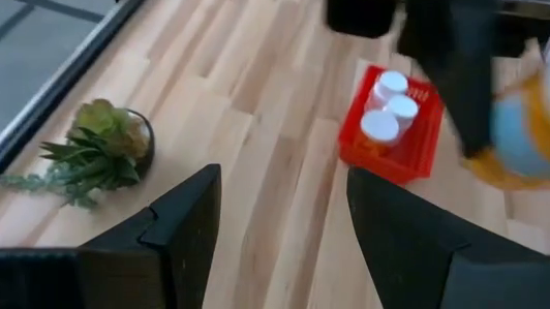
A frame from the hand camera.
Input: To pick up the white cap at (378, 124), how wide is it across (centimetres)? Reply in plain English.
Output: A grasp on the white cap at (378, 124) requires a jaw opening of about 4.6 centimetres.
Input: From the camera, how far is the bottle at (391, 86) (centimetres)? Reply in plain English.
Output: The range from the camera to the bottle at (391, 86) is 44.2 centimetres.
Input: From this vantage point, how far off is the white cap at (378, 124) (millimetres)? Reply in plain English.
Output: The distance from the camera to the white cap at (378, 124) is 410 millimetres.
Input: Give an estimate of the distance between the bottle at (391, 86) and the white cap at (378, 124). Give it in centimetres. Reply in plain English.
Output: Between the bottle at (391, 86) and the white cap at (378, 124), the distance is 6.7 centimetres.
